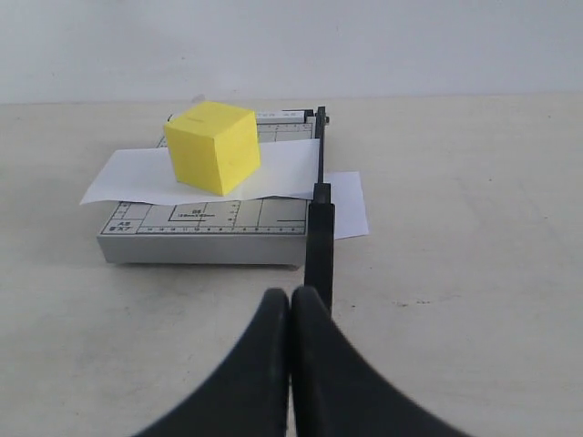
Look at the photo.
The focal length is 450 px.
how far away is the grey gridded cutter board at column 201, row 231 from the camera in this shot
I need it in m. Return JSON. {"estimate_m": 0.368}
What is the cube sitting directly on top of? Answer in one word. Paper
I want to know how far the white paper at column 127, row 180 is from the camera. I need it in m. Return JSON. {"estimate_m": 0.438}
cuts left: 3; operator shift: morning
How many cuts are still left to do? 3 cuts
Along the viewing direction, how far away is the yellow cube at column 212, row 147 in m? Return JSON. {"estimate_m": 0.379}
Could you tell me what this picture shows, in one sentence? A yellow cube rests on white paper laid over a grey gridded board with a black arm along its side, with a dark gripper in the foreground.
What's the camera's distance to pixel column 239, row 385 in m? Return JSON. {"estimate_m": 0.073}
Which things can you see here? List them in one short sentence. I can see a yellow cube, white paper, a grey gridded board with a black arm, and a dark gripper on a pale surface.
